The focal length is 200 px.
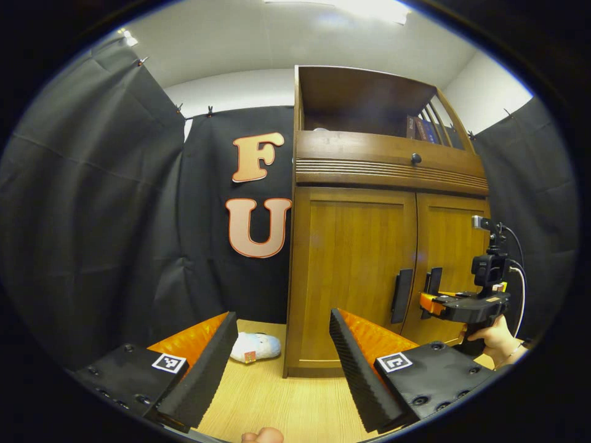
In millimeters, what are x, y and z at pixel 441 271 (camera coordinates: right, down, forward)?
(319, 120, 329)

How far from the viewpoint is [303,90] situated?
2.149 ft

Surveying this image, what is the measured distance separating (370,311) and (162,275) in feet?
2.724

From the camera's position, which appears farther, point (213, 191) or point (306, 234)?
point (213, 191)

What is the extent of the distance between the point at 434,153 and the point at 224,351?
58.5cm

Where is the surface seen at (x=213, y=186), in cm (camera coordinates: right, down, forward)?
(-42.7, -20.9, 95.2)

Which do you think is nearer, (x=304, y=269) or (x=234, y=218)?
(x=304, y=269)

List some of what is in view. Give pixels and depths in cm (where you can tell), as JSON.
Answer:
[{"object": "small dark knob", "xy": [415, 159], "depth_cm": 37.7}, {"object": "tall wooden shoe cabinet", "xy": [384, 171], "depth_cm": 39.5}, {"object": "pale wood floor", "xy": [279, 400]}]

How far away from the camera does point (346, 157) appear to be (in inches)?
16.02

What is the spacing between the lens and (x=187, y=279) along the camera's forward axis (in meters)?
0.820

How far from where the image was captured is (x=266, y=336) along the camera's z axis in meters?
0.547

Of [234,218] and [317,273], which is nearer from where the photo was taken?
[317,273]

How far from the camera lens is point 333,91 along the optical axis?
25.25 inches

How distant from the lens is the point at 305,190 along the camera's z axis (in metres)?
0.406

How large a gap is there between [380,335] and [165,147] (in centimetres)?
109.1

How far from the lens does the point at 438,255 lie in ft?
1.230

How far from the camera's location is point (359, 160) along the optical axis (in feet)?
1.324

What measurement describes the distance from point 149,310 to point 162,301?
88 millimetres
